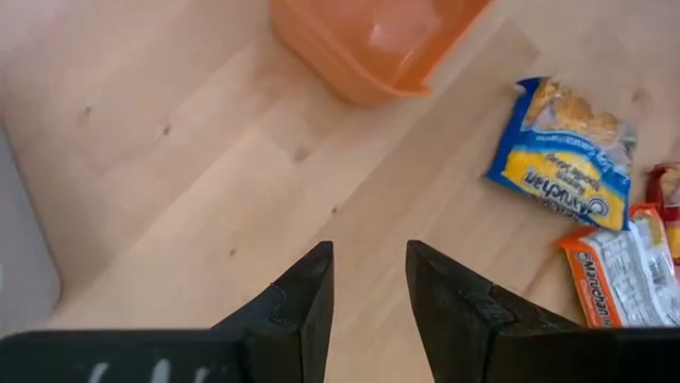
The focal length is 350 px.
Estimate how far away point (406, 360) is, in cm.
29.2
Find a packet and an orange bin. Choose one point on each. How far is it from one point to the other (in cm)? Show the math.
Packet: at (563, 160), depth ≈ 30.0 cm
Orange bin: at (376, 43), depth ≈ 28.7 cm
Gap in the image plane ≈ 19.2 cm
Depth gap = 30.0 - 28.7 = 1.3 cm
Distance = √(gap in the image plane² + depth gap²) = √(19.2² + 1.3²) = 19.2 cm
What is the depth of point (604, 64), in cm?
35.6
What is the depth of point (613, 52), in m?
0.360
